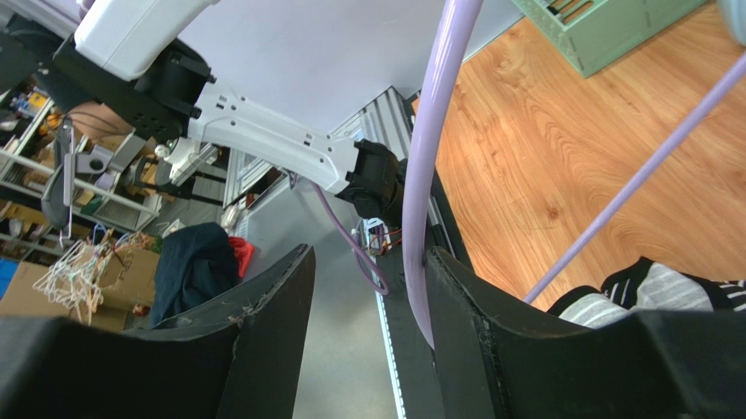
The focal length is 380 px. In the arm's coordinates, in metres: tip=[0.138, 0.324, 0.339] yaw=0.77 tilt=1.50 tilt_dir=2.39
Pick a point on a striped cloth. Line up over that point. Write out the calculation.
Striped cloth: at (665, 288)
Going straight down, the gripper lands at: (577, 376)
Offset right in the picture ≈ 0.096 m
Offset up in the picture ≈ 0.050 m
Picture right, in the arm's axes = (cos(yaw), sin(yaw)) = (cos(0.77), sin(0.77)) = (0.718, 0.696)
Picture up, in the arm's axes = (-sin(yaw), cos(yaw)) = (-0.696, 0.718)
Move = offset right * picture right + offset up * picture up = 0.096 * (0.718, 0.696) + 0.050 * (-0.696, 0.718) = (0.034, 0.103) m
Goal = tip + move = (0.138, 0.324) + (0.034, 0.103) = (0.172, 0.427) m
Distance to move = sqrt(0.034^2 + 0.103^2) = 0.108 m
Already lined up (within 0.02 m)? 0.108 >= 0.02, so no
